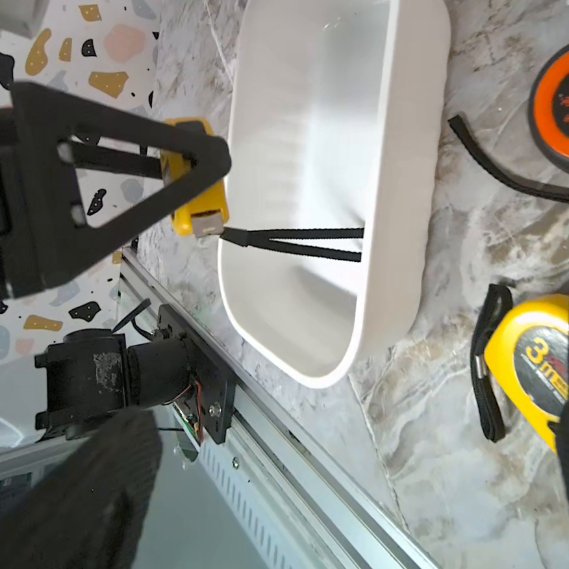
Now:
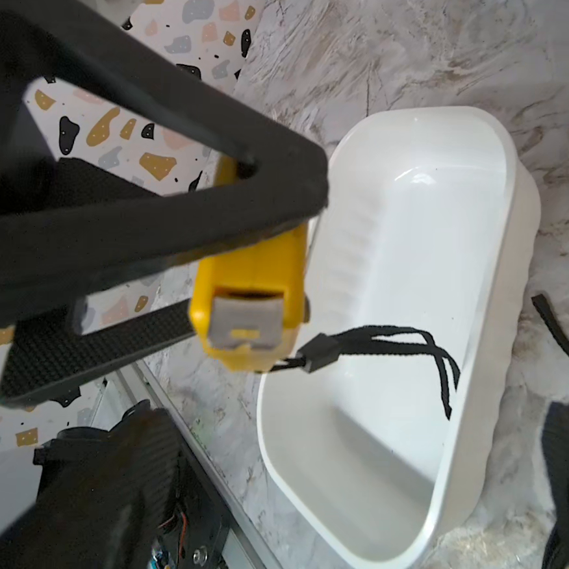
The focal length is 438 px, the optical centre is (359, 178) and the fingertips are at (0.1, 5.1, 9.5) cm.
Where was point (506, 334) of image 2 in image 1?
[423, 162]
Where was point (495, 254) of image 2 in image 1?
[388, 83]
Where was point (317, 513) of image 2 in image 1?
[276, 351]
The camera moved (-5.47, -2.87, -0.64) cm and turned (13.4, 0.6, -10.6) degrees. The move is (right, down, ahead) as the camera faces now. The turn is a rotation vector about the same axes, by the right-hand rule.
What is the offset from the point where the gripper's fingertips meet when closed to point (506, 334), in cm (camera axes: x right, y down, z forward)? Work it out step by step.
In image 1: (423, 162)
Lens distortion: small
Without the rotation = (423, 162) rotated by (-13.4, -0.6, 10.6) degrees = (412, 277)
Shift in x = 412 - 506 = -94 px
Pixels from centre = 412 - 359 = 53 px
Depth = (focal length · move right - pixels from centre · move ahead) / shift = (438 · (-5.47) - 53 · (-0.64)) / (-94) = (-2395.86 - (-33.92)) / (-94) = -2361.94 / (-94) = 25.1 cm
Right of the camera ≈ 8.5 cm
Down from the camera ≈ 8.4 cm
Offset = (right, down, depth) - fingertips = (8.5, 8.4, 25.1) - (0.1, 5.1, 9.5) = (8.4, 3.3, 15.6) cm
Between the fingers? no
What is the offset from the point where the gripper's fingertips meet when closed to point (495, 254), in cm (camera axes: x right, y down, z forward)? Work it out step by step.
In image 1: (388, 83)
Lens distortion: small
Without the rotation = (388, 83) rotated by (-13.4, -0.6, 10.6) degrees = (390, 193)
Shift in x = 390 - 495 = -105 px
Pixels from centre = 390 - 359 = 31 px
Depth = (focal length · move right - pixels from centre · move ahead) / shift = (438 · (-5.47) - 31 · (-0.64)) / (-105) = (-2395.86 - (-19.84)) / (-105) = -2376.02 / (-105) = 22.6 cm
Right of the camera ≈ 7.1 cm
Down from the camera ≈ 3.7 cm
Offset = (right, down, depth) - fingertips = (7.1, 3.7, 22.6) - (0.1, 5.1, 9.5) = (7.0, -1.4, 13.1) cm
Between the fingers? no
